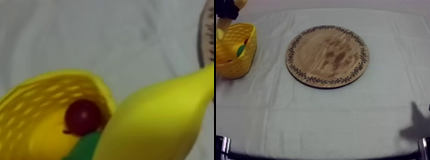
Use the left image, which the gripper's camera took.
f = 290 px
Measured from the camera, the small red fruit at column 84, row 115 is 37.7 cm away.
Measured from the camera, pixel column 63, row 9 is 48.1 cm away.
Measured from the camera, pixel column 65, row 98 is 38.3 cm away.
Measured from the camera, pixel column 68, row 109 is 39.2 cm away.
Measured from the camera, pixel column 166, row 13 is 43.4 cm away.
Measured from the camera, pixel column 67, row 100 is 38.8 cm away.
